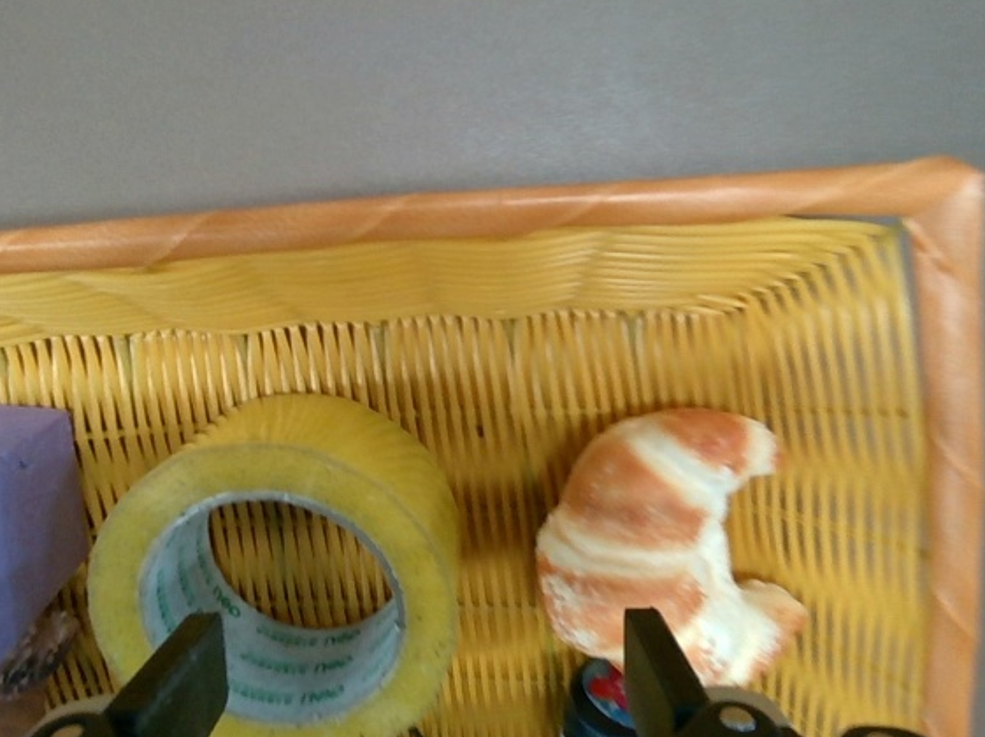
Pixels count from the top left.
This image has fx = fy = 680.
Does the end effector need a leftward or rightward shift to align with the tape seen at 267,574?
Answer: I'd say left.
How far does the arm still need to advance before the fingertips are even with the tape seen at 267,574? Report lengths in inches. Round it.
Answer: 4 in.
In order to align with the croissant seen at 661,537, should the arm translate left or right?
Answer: Right for the croissant seen at 661,537.
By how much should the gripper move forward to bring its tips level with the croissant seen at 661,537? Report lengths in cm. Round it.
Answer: 4 cm in the pointing direction.
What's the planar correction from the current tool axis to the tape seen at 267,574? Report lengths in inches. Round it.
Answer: It's 3 in to the left and 1 in down.
